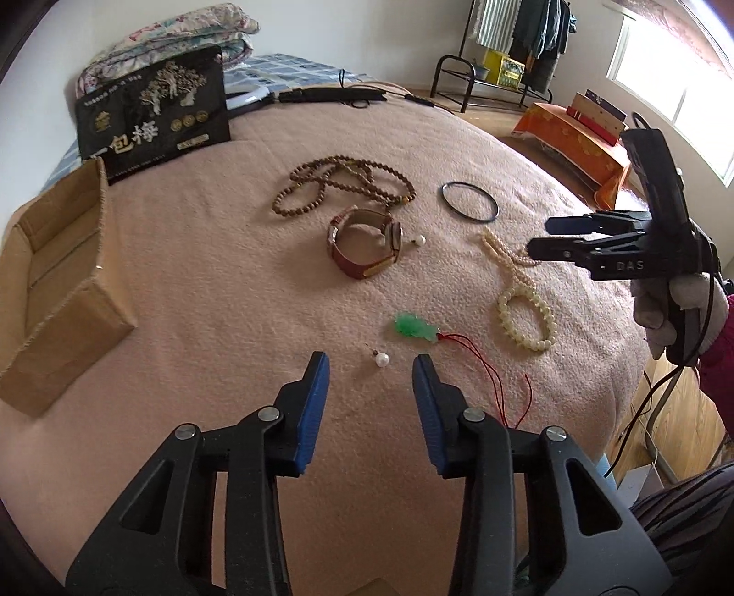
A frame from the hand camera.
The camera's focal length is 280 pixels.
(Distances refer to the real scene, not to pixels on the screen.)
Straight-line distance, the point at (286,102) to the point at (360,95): 0.14 m.
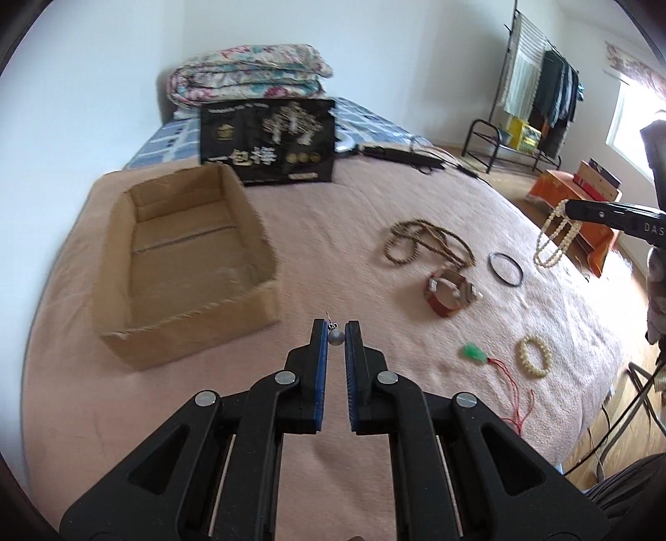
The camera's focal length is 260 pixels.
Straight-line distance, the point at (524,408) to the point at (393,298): 0.20 m.
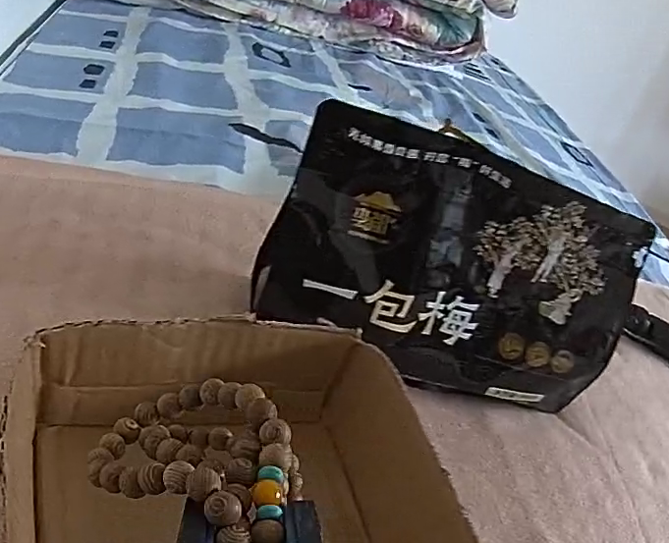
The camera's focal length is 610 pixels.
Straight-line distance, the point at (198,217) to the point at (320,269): 0.14 m.
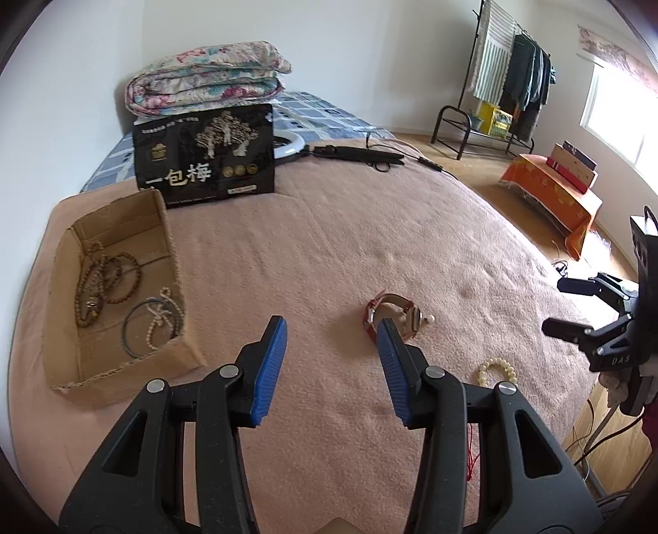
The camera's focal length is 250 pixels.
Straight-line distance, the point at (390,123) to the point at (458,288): 1.97 m.
